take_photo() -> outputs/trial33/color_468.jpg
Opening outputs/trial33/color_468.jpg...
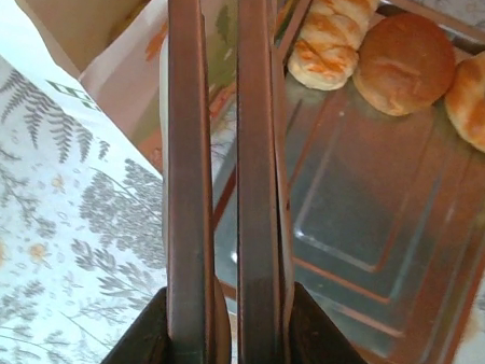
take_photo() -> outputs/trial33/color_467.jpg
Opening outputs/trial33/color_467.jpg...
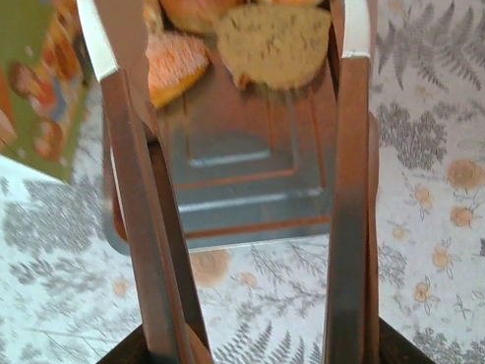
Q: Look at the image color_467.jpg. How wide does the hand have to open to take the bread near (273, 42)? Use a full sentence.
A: The breadth of the bread near (273, 42) is about 10.9 centimeters.
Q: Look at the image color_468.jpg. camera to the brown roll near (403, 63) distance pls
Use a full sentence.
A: Seen from the camera, the brown roll near (403, 63) lies at a depth of 37.1 centimeters.
